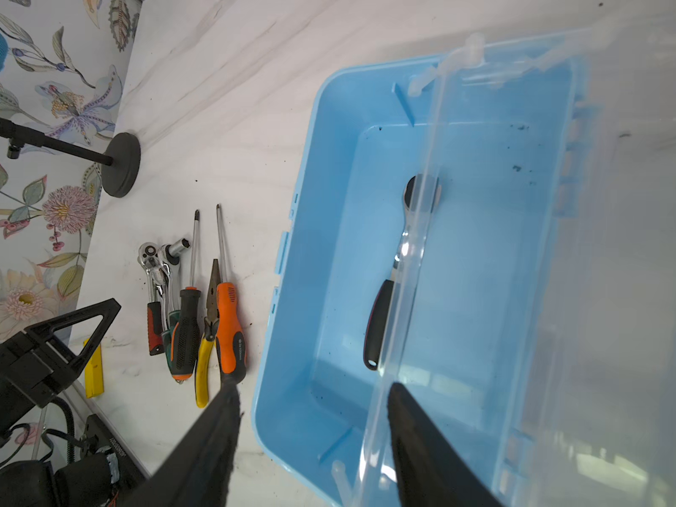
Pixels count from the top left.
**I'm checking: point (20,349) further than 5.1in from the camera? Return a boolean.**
True

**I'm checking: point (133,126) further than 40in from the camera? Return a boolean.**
False

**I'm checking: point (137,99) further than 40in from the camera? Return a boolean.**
False

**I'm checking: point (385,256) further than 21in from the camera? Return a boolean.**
False

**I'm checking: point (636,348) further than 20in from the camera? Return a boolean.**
False

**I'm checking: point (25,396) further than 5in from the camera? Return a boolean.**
True

